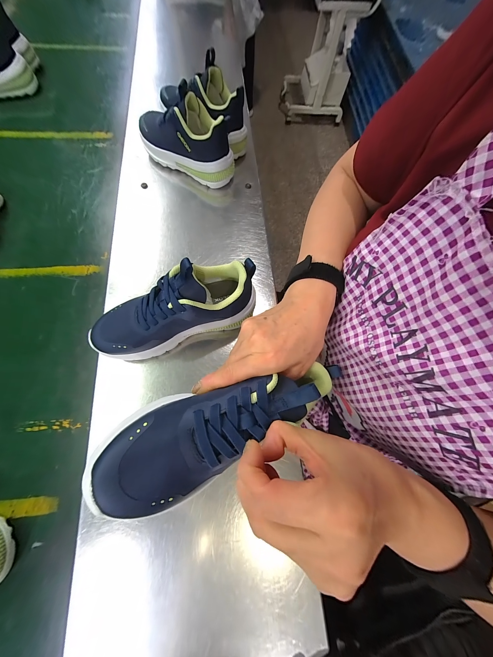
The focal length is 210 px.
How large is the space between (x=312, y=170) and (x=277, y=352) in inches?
72.57

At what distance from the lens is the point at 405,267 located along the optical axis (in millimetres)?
172

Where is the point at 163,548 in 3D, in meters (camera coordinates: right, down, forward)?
(-0.093, 0.246, 0.238)

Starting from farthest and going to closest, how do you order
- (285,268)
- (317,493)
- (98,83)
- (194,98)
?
(285,268) → (98,83) → (194,98) → (317,493)

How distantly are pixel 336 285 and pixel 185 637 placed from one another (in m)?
0.394

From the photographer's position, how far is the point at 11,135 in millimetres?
447

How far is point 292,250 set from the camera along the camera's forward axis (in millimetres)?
1274

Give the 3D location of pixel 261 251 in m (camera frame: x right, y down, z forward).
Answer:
(0.026, -0.135, 0.373)

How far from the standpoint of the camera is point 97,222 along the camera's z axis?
1.329 ft

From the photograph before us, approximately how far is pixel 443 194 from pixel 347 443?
183 millimetres

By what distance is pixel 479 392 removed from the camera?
0.435 ft

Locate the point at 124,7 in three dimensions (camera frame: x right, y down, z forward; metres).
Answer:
(-0.356, -0.936, 0.617)

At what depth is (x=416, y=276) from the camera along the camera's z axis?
16.7cm

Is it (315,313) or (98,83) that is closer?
(315,313)

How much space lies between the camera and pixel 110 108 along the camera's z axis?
0.489 metres

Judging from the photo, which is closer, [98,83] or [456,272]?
[456,272]

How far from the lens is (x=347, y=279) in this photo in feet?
0.729

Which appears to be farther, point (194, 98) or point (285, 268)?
point (285, 268)

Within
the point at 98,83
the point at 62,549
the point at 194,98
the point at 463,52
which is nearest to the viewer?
the point at 463,52

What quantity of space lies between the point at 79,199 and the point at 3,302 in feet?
0.767

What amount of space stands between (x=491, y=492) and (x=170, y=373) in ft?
1.051

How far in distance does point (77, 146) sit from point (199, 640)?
0.810 metres

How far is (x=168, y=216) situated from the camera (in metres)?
0.379
